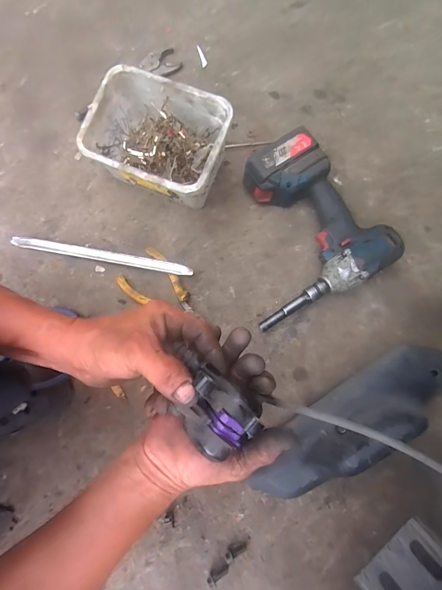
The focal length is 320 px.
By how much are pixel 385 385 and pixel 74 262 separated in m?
0.483

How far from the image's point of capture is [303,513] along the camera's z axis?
1.399ft

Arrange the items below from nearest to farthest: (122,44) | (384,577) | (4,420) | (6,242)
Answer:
(384,577), (4,420), (6,242), (122,44)

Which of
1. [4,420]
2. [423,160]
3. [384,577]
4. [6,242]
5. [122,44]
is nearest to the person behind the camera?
[384,577]

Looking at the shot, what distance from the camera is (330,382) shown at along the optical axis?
1.519 feet

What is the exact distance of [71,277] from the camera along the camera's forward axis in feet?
1.656

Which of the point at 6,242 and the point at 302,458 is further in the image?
the point at 6,242

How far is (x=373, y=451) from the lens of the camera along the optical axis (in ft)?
1.136

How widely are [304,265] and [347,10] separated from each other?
1.834 feet

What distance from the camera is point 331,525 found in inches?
16.60

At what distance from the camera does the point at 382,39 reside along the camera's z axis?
646mm

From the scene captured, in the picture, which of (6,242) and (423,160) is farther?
(423,160)

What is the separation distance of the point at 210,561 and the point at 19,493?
266 mm

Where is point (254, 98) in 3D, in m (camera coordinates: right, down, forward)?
(0.062, -0.361, 0.597)

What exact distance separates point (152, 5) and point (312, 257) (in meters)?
0.637

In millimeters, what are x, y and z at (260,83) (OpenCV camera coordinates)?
(73, -395, 606)

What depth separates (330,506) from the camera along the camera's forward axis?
0.428m

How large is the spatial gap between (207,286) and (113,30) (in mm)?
581

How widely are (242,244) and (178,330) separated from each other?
11.02 inches

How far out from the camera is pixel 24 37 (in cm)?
66.5

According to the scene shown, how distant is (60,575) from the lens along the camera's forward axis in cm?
23.3

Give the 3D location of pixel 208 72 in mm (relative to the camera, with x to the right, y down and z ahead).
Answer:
(-24, -428, 625)

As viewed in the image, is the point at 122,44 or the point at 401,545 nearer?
the point at 401,545
